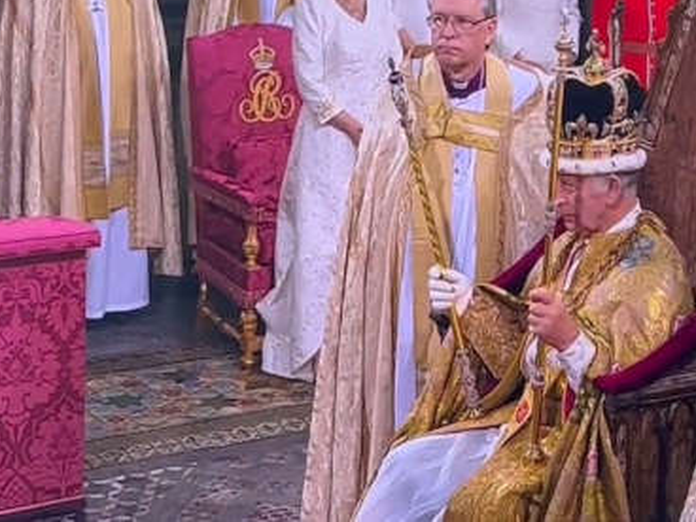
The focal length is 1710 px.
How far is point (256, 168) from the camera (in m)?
7.277
